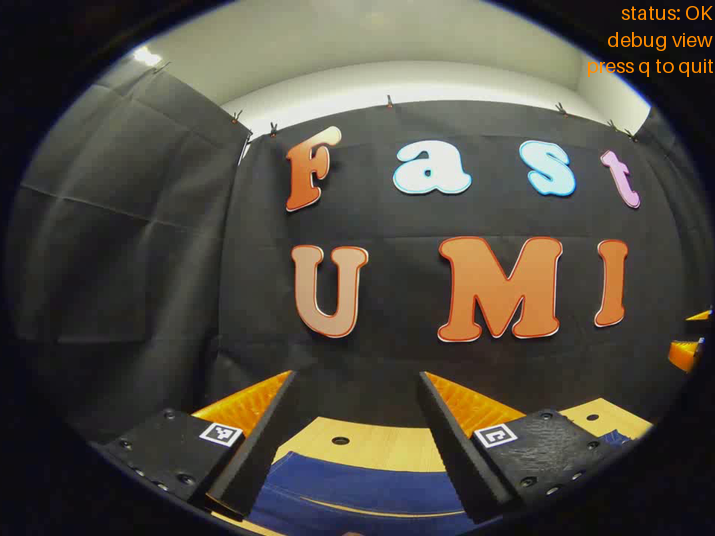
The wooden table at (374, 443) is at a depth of 59.0 centimetres.
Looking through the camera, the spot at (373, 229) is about 76.7 centimetres away.
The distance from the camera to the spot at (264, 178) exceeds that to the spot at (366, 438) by 33.5 centimetres.
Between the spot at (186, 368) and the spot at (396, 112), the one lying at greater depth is the spot at (396, 112).
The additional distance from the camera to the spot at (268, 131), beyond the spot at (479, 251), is 48.6 centimetres.
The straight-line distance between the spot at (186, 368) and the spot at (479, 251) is 109.1 centimetres.
